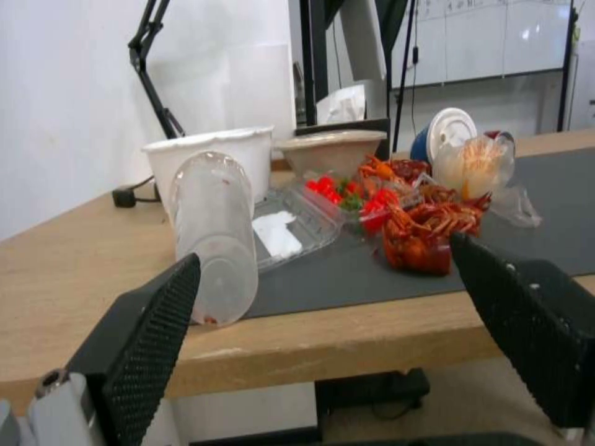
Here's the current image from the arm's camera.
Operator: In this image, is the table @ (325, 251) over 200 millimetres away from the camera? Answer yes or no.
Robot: yes
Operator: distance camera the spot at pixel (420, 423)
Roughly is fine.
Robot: around 1075 millimetres
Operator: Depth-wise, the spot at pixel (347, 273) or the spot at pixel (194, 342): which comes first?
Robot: the spot at pixel (194, 342)
